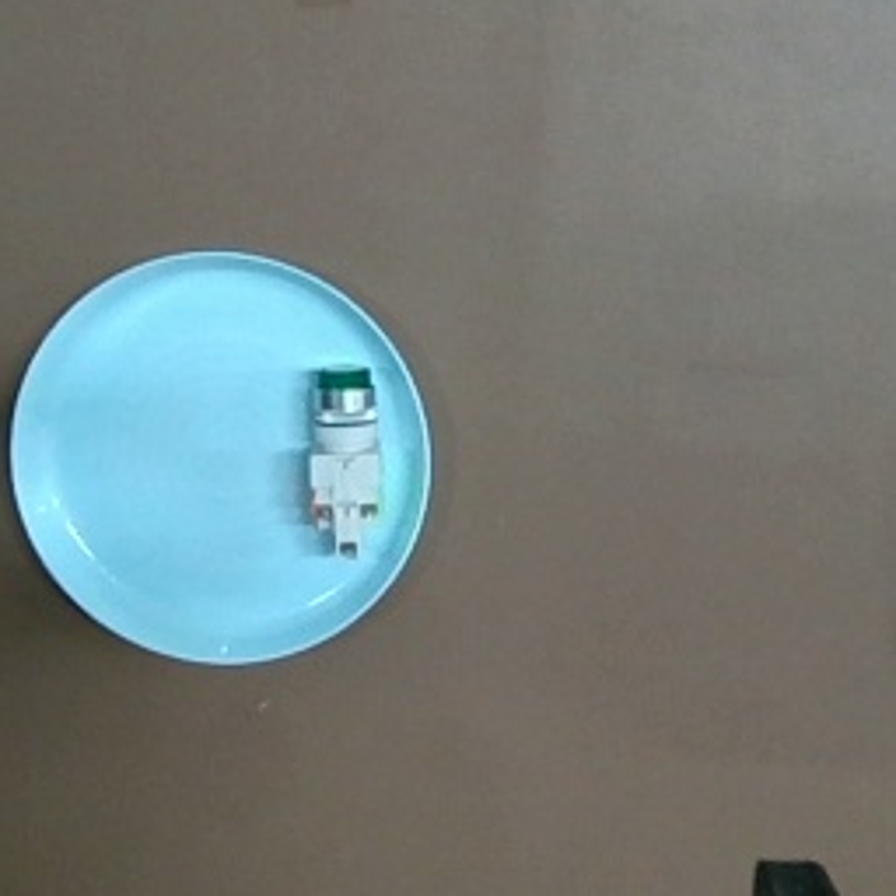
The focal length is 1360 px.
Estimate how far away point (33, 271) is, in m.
0.603
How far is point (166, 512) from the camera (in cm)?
61.4
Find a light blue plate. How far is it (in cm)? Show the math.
Position in the image: (166, 390)
Edges: (12, 458), (428, 458)
Span in the image = 428 − 12 = 416 px
Physical span ≈ 18.5 cm
Depth = focal length × physical span / span in the image = 1360 × 18.5 / 416 = 60.5 cm
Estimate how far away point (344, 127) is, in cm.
59.0
